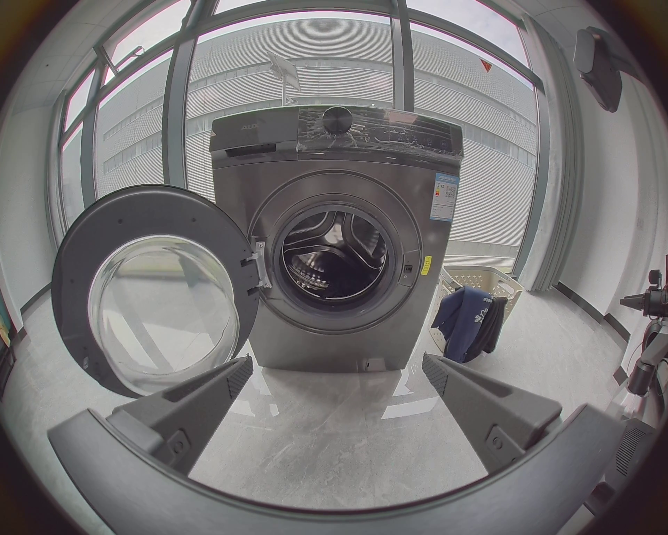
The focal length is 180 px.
Query: When you look at this picture and think about how far things are from the camera, which would you say is nearer, the spot at <426, 398> or the spot at <486, 203>?
Result: The spot at <426, 398>.
Query: When you look at this picture and think about how far things are from the camera, which would you say is nearer, the spot at <222, 181> or the spot at <344, 315>?
Result: The spot at <222, 181>.
Query: When you look at this picture and think about how far things are from the camera, which would you say is nearer, the spot at <257, 243> or the spot at <375, 342>?
Result: The spot at <257, 243>.
